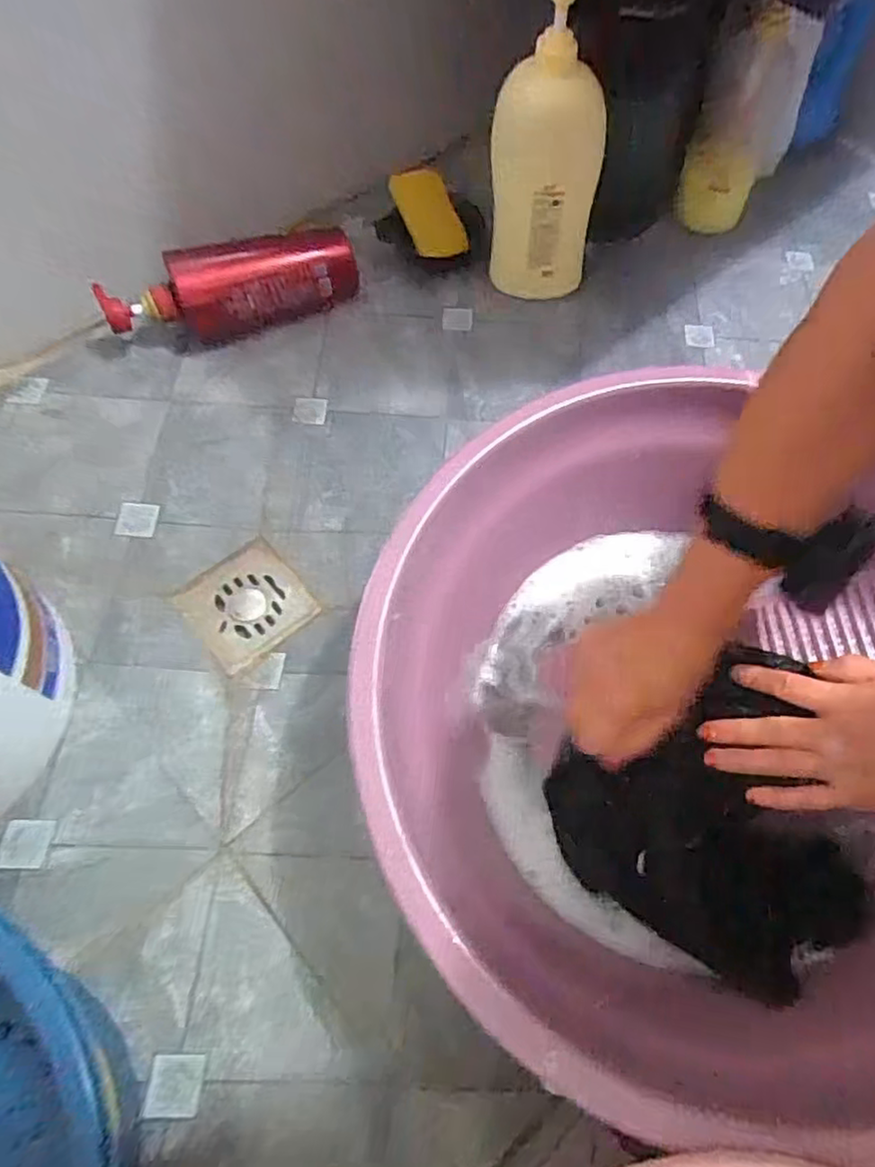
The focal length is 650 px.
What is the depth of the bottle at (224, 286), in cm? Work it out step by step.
Opposite edges: (102, 311), (359, 271)
Real span ≈ 27.8 cm
Apparent span = √((359 - 102)² + (311 - 271)²) = 260 px
Depth = focal length · real span / apparent span = 650 · 27.8 / 260 = 69.5 cm
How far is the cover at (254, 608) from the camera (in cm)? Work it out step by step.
Opposite edges: (200, 640), (292, 568)
Real span ≈ 10.6 cm
Apparent span = √((292 - 200)² + (640 - 568)²) = 117 px
Depth = focal length · real span / apparent span = 650 · 10.6 / 117 = 58.9 cm
